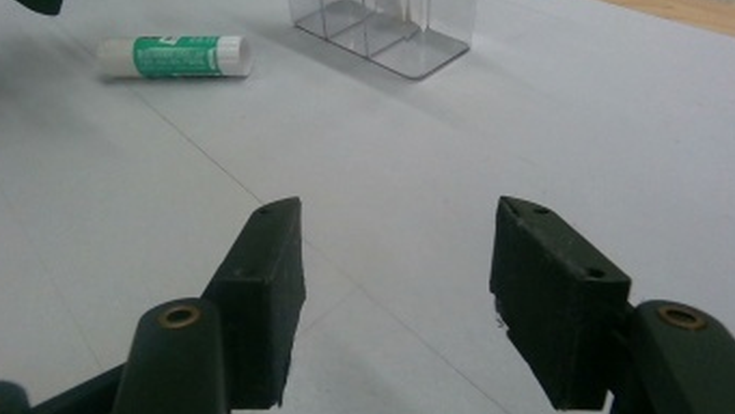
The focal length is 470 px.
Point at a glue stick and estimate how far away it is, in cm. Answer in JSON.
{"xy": [147, 57], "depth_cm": 29.6}
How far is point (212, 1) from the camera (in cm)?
39.5
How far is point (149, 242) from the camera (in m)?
0.213
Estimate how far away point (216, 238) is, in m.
0.213
